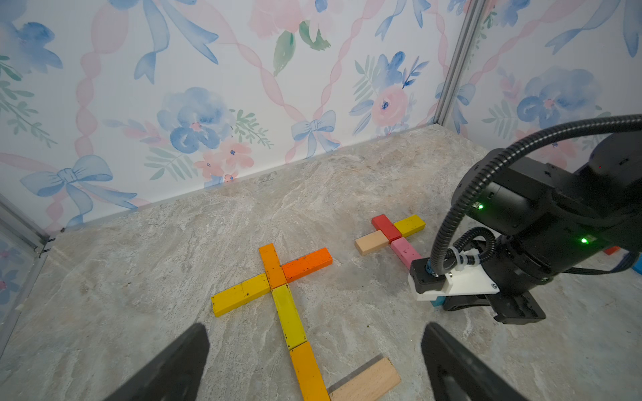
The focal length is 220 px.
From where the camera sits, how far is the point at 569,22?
50.2 centimetres

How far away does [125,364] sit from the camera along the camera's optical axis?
312mm

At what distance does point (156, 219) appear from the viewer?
0.506m

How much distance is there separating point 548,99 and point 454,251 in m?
0.598

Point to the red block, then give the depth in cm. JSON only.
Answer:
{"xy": [385, 228], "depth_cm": 45.5}

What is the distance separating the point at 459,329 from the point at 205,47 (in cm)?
65.0

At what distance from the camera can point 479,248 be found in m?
0.293

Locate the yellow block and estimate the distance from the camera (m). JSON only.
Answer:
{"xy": [412, 226], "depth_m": 0.456}

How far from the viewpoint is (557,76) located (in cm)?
54.1

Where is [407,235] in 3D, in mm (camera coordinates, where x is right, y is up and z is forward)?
(182, -62, 453)

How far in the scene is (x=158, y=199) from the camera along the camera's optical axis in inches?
22.61

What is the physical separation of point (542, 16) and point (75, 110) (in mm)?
1029

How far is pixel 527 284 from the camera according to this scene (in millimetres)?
247

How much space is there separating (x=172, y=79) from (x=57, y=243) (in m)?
0.399

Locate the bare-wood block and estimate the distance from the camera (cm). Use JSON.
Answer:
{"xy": [371, 243], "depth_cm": 42.9}

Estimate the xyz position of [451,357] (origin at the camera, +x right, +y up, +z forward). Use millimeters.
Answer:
(45, -48, 74)

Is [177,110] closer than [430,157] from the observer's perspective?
Yes

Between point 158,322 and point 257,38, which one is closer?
point 158,322

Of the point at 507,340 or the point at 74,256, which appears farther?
the point at 74,256

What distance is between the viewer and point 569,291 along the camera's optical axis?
0.370 metres
